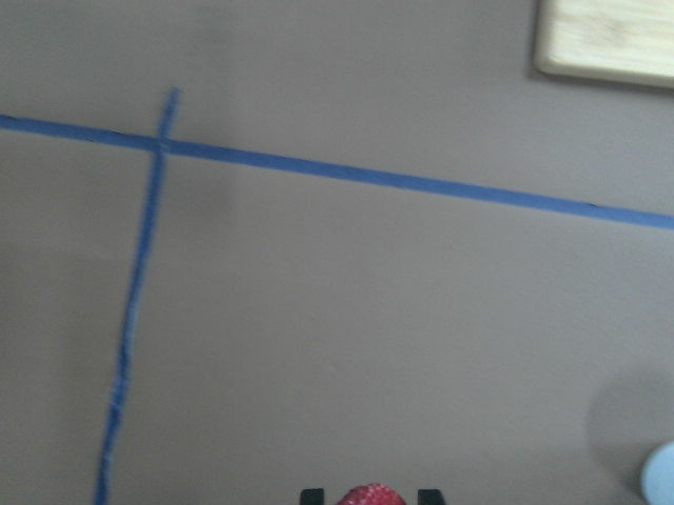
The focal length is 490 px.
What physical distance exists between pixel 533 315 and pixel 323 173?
17.6 centimetres

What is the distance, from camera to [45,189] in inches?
12.85

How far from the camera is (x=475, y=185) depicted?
338 mm

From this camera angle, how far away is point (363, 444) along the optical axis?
13.34 inches

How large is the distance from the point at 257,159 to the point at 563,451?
29.6 centimetres

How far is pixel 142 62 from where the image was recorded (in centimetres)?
32.7

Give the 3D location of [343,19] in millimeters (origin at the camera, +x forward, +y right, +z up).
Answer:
(332, 4, 160)

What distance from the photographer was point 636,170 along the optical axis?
0.34 m

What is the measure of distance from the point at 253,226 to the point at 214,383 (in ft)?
0.36

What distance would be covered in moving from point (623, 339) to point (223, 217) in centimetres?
29.2

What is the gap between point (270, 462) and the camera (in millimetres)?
337

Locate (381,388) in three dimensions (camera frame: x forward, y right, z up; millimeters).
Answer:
(338, 31, -92)

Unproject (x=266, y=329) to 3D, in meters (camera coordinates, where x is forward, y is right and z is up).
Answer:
(0.334, -0.048, -0.051)

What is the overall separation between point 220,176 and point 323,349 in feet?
0.45

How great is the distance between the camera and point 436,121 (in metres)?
0.34

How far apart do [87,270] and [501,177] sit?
0.29 meters

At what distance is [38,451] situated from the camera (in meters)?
0.33

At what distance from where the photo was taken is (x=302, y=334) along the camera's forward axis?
33.5 centimetres
